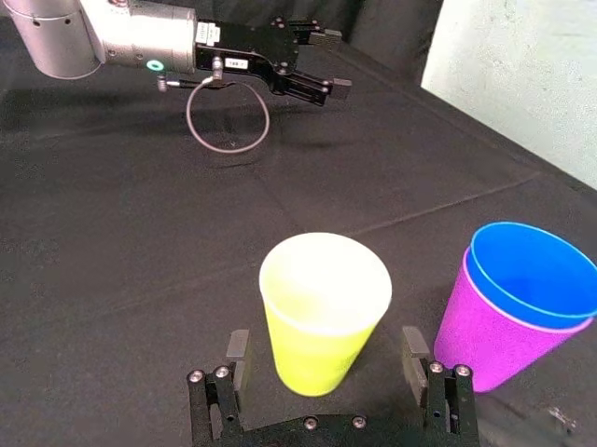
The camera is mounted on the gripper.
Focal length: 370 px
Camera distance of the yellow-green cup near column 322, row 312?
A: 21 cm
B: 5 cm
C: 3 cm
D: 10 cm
A

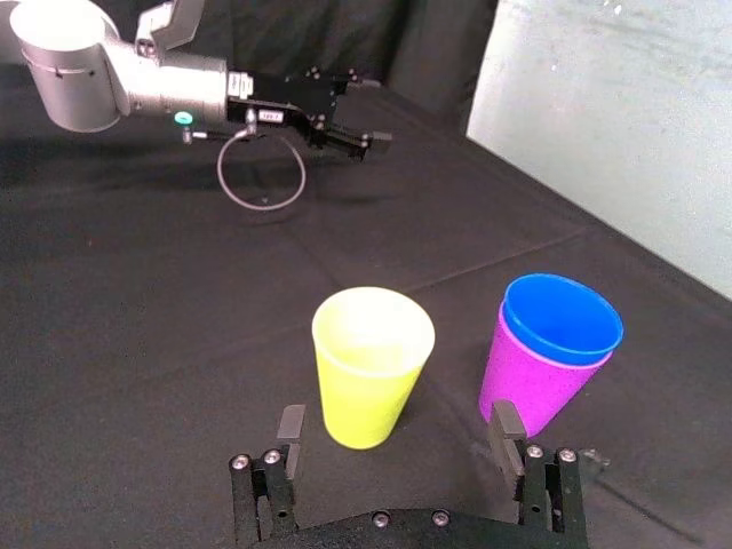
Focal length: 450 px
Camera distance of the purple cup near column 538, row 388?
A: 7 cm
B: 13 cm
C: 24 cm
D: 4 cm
C

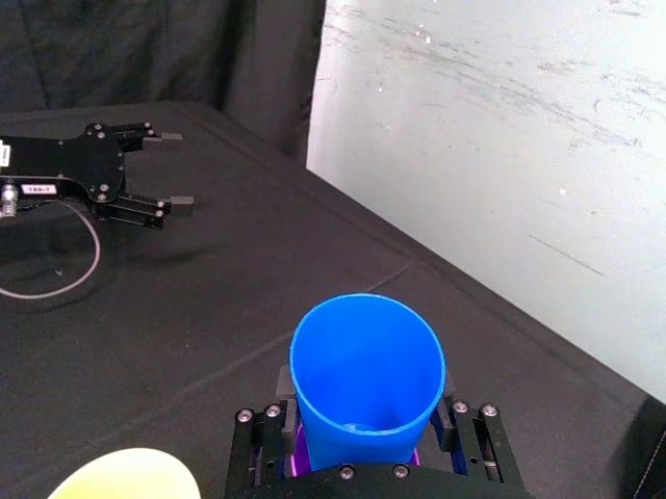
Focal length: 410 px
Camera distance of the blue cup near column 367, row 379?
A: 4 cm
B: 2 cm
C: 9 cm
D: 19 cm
D

